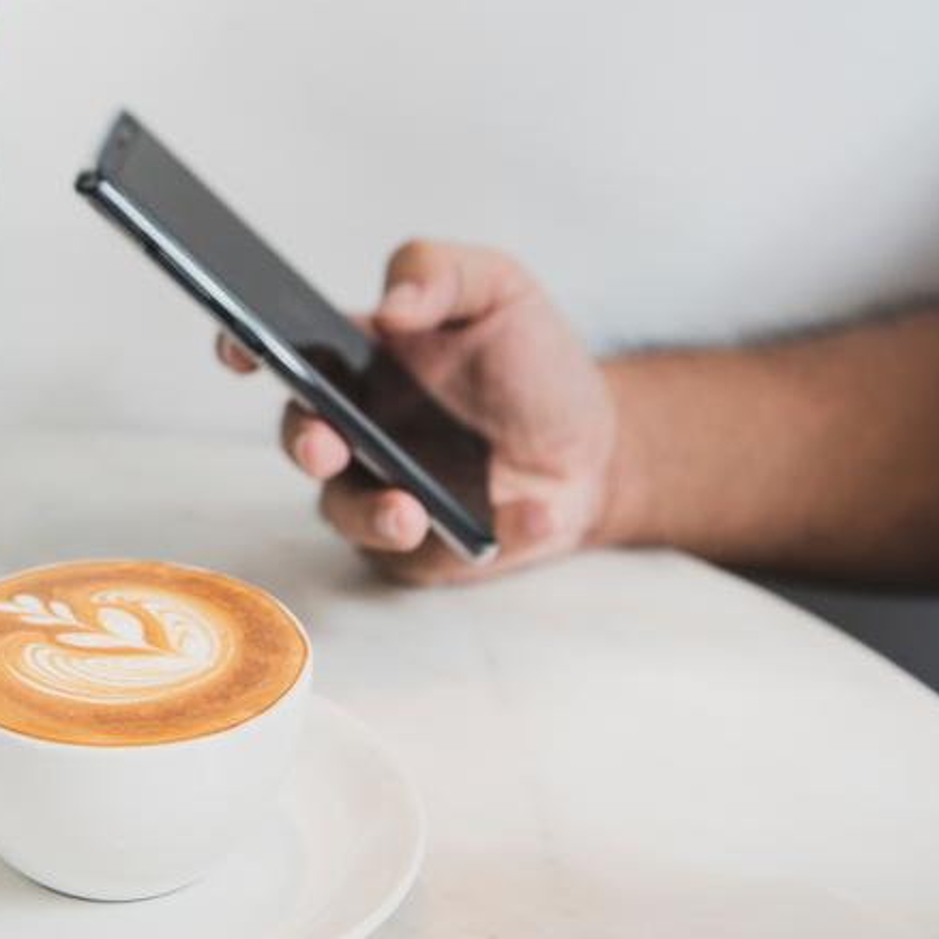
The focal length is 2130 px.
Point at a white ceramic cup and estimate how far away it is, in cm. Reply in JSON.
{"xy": [116, 796], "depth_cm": 49.4}
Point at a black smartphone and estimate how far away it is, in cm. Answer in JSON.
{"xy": [296, 335], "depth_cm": 68.6}
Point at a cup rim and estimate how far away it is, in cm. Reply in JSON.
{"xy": [116, 749], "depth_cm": 49.0}
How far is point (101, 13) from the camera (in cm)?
83.7
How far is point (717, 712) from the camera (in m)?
0.64
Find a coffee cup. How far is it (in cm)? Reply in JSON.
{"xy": [116, 719], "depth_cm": 50.4}
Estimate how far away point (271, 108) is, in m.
0.85
